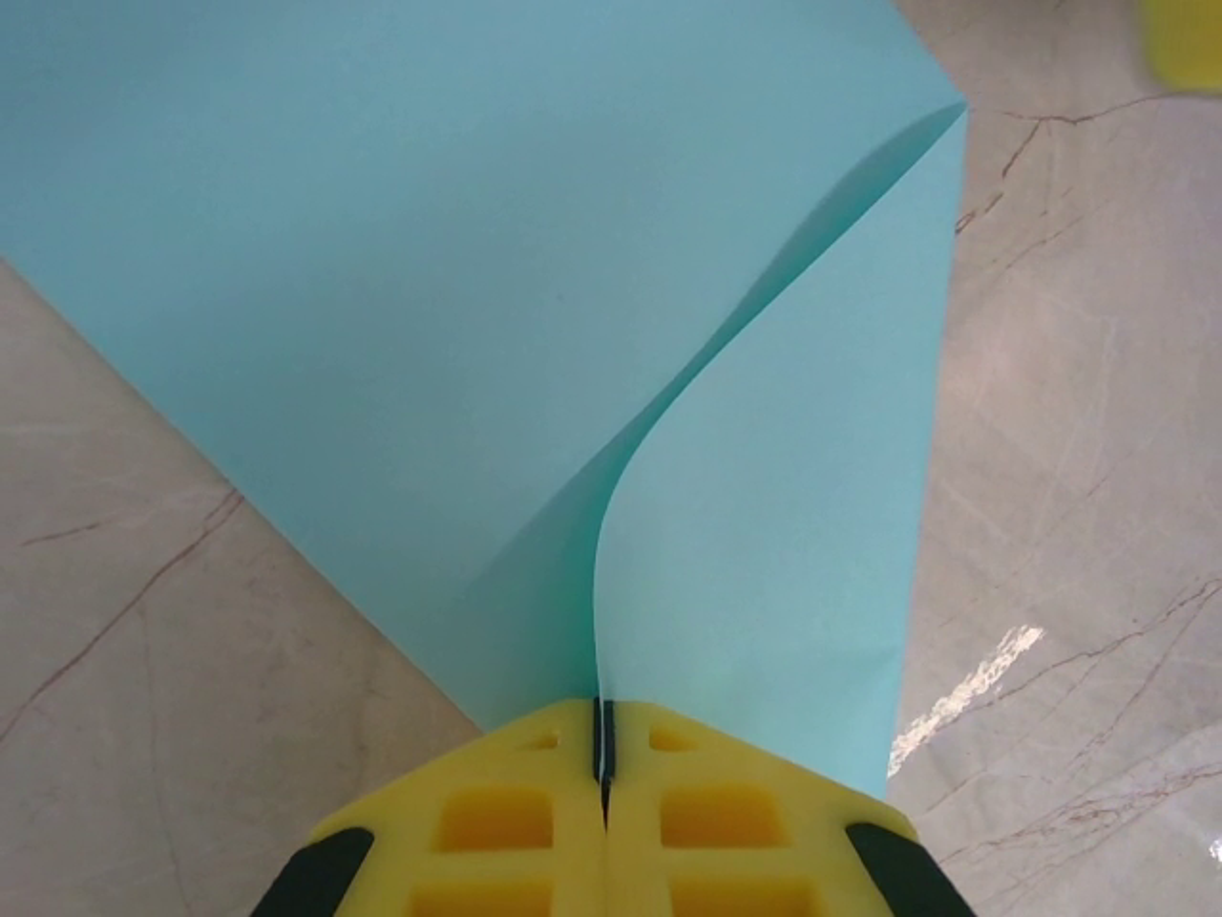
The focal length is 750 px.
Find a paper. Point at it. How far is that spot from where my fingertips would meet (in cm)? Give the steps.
Where the fingertips would meet: at (606, 744), depth ~ 9.3 cm
Paper: at (417, 256), depth ~ 8.1 cm
Ahead = object depth - fingertip depth = 8.1 - 9.3 = -1.2 cm
Right of the fingertips ~ -2.1 cm
Down from the fingertips ~ -5.7 cm
Straight-line distance = sqrt(ahead**2 + right**2 + down**2) = sqrt((-1.2)**2 + (-2.1)**2 + (-5.7)**2) = 6.2 cm
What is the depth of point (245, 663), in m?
0.081
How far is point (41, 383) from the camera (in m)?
0.072
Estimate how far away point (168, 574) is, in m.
0.077
